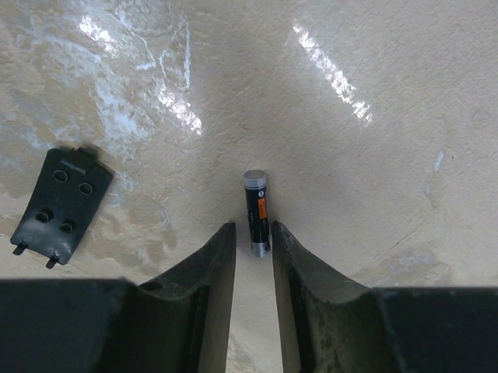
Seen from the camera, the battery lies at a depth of 13.8 cm.
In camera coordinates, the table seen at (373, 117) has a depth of 12.5 cm.
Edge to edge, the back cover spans 2.7 cm.
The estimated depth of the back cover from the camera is 14.0 cm.
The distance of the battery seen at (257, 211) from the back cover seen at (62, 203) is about 9.0 cm.
